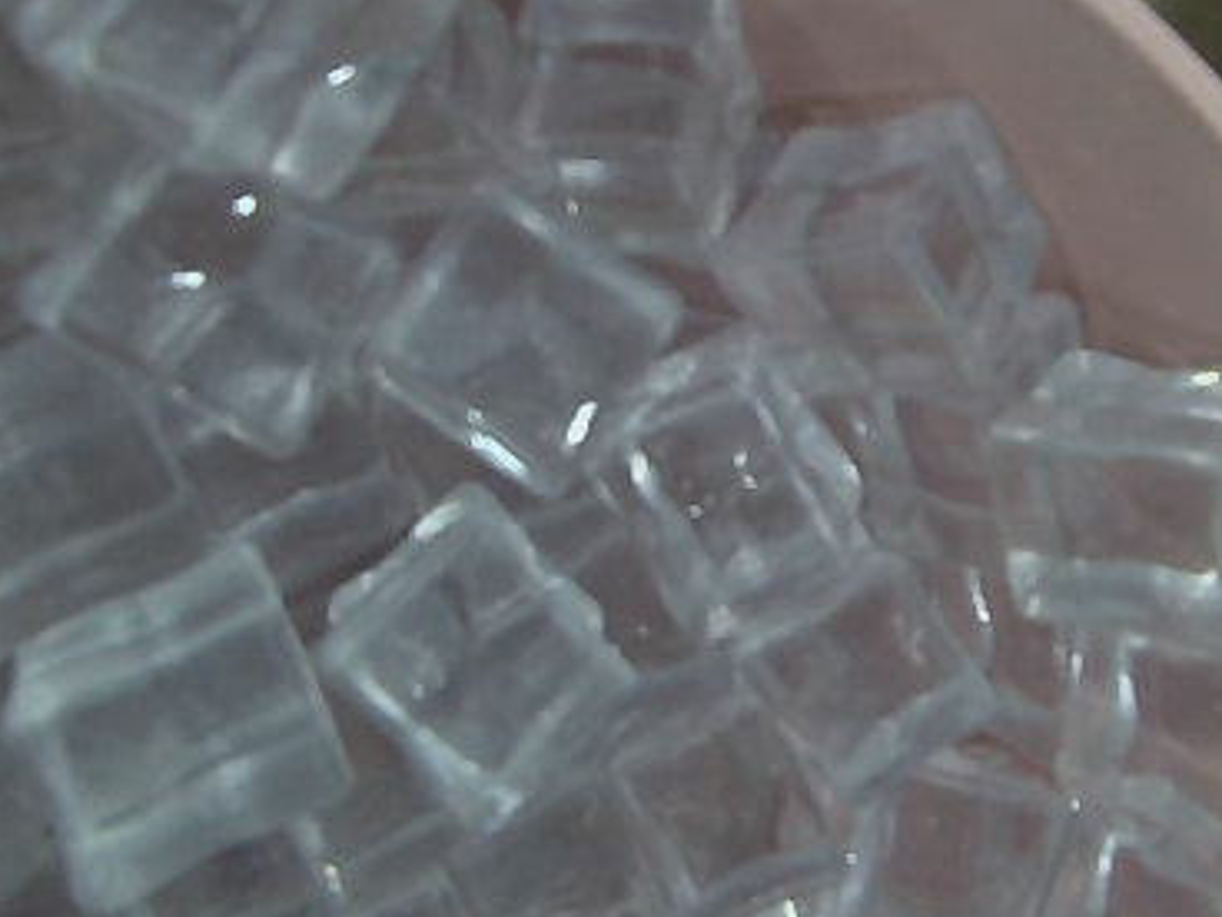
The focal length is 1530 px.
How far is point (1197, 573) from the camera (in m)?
0.15
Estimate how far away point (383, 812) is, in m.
0.16
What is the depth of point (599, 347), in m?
0.15
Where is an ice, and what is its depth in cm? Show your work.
Pixel: (167, 712)
Edges: (109, 601), (222, 845)
Size in the image = √((222 - 109)² + (845 - 601)²) = 269 px
Real size ≈ 2.6 cm
Depth = focal length × real size / size in the image = 1530 × 2.6 / 269 = 14.8 cm
